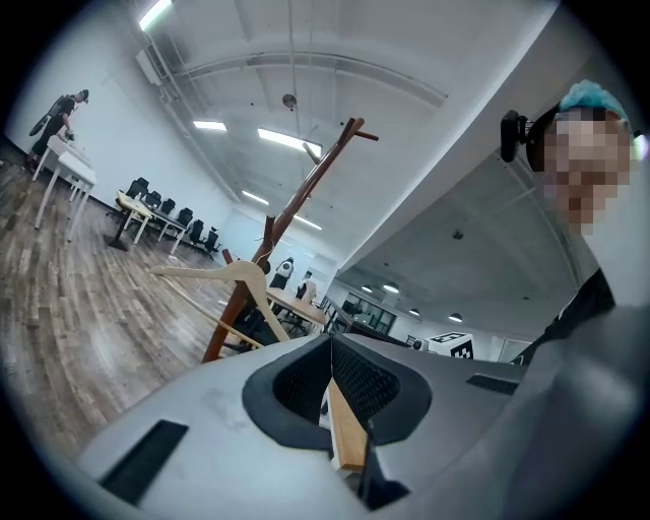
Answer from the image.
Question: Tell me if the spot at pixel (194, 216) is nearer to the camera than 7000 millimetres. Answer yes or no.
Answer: Yes

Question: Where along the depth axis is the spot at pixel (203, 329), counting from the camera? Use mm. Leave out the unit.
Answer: 1429

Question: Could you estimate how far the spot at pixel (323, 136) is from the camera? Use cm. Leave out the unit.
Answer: 239.3

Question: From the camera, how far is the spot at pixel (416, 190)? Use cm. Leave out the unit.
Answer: 108.6

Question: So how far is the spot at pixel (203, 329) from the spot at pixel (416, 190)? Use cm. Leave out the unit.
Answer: 261.7

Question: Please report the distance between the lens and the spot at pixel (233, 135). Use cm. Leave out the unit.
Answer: 302.8

